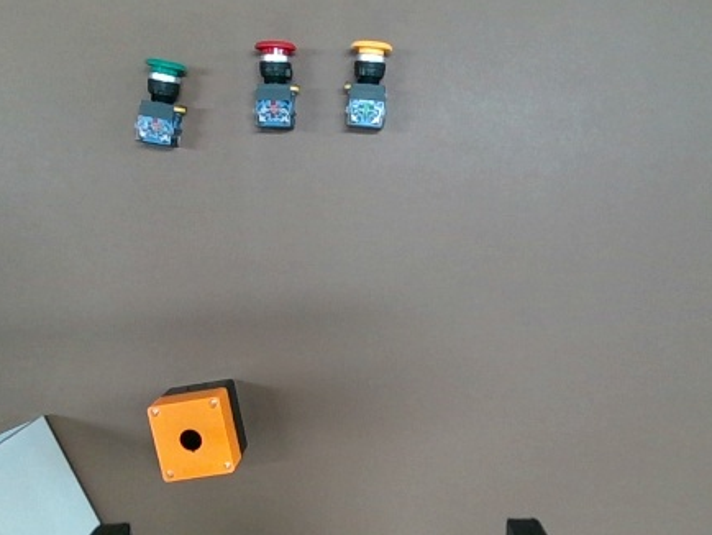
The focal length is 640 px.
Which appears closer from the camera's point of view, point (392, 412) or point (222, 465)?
point (222, 465)

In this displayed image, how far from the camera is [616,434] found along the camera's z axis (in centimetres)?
64.9

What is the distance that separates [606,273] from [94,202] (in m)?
0.52

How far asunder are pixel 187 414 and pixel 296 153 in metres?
0.28

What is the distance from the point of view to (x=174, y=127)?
2.013 ft

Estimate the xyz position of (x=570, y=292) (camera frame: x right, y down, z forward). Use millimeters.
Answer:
(215, 26, 635)

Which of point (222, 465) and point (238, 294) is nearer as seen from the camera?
point (222, 465)

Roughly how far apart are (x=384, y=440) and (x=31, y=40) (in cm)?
53.5

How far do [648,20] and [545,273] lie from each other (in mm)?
255

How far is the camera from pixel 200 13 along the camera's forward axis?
623mm

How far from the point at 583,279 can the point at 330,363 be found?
10.60 inches

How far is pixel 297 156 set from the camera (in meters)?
0.63

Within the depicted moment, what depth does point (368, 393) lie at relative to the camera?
0.66 metres

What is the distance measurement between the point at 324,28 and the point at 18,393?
0.49m

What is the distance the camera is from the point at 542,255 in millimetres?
632

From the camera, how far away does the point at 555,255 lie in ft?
2.07

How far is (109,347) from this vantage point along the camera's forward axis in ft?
2.18

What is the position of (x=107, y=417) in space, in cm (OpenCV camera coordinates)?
(-26.7, 16.1, 67.3)

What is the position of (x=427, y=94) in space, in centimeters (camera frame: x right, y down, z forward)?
(6.9, -16.6, 62.1)

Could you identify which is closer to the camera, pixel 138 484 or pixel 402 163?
pixel 402 163

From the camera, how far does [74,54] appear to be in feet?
2.08
